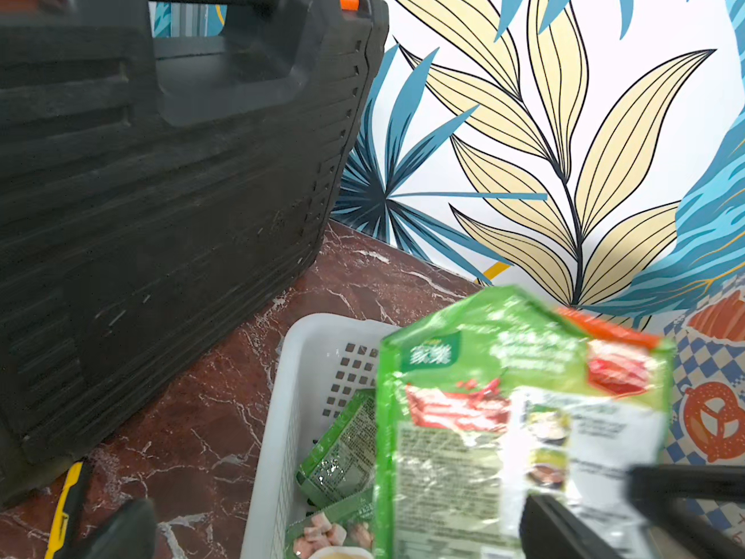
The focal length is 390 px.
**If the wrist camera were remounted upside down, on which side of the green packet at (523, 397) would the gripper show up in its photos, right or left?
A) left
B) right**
B

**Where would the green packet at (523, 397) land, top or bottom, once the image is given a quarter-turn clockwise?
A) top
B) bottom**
B

